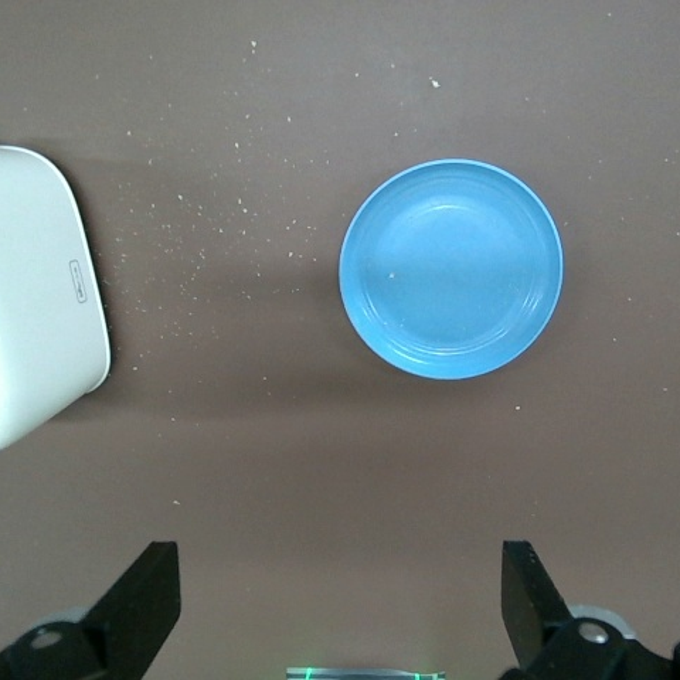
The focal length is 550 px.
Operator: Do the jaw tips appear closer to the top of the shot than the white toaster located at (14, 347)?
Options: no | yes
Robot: no
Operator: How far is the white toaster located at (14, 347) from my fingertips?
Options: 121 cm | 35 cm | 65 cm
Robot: 35 cm
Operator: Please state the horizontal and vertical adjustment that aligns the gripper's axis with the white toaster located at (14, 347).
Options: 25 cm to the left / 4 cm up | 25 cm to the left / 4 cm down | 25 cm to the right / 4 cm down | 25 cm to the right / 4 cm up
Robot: 25 cm to the left / 4 cm up
